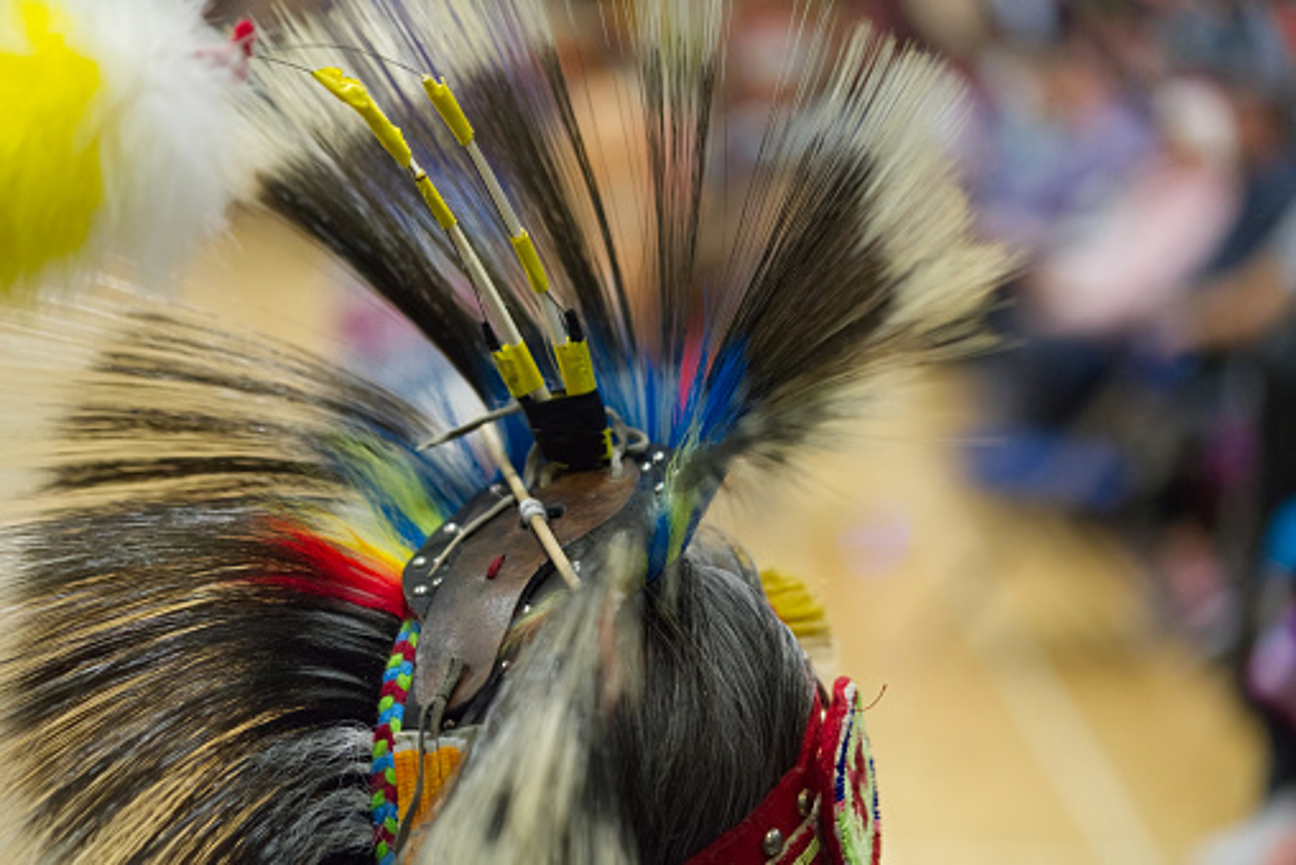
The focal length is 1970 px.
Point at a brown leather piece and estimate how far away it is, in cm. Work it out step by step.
Position in the image: (496, 600)
Edge pixels: (414, 695), (626, 460)
Span in the image = √((626 − 414)² + (695 − 460)²) = 316 px
True span ≈ 14.0 cm
Distance from the camera = focal length × true span / span in the image = 1970 × 14.0 / 316 = 87.3 cm
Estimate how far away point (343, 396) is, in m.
0.957
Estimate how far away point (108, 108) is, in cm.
84.1
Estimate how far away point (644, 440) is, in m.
0.944
